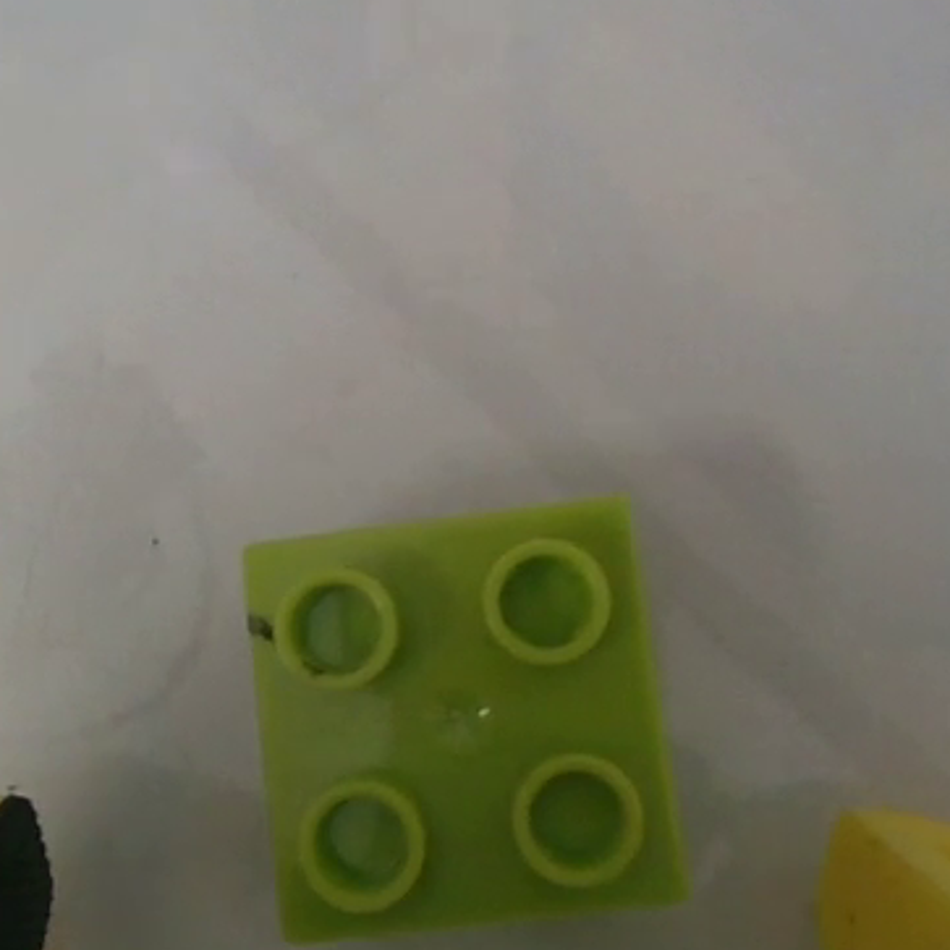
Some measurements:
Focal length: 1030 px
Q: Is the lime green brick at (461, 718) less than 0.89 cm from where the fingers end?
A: No
